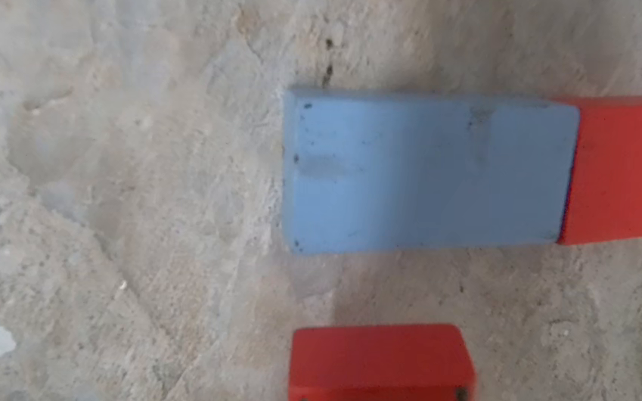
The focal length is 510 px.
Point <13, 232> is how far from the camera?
0.104 m

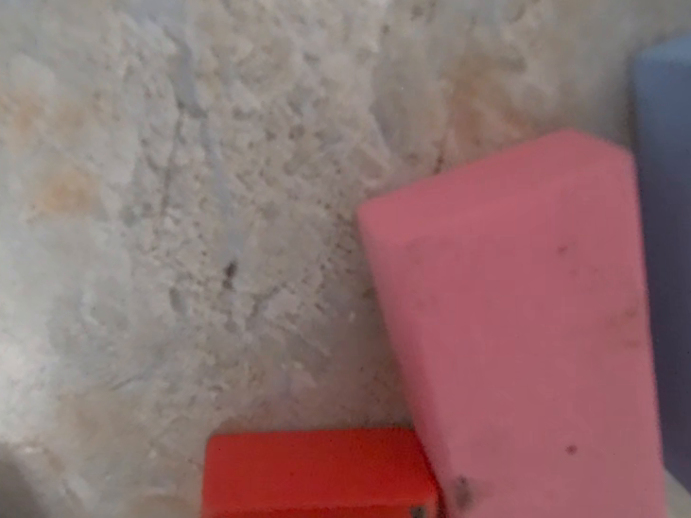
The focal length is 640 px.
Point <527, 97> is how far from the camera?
0.080 m

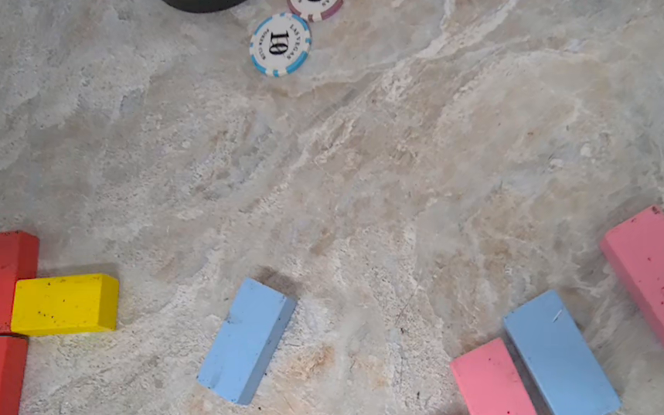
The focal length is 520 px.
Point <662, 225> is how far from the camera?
0.233 m

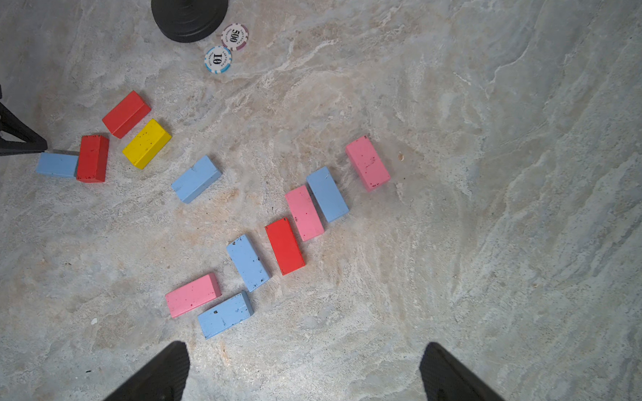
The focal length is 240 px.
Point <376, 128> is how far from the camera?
0.328 m

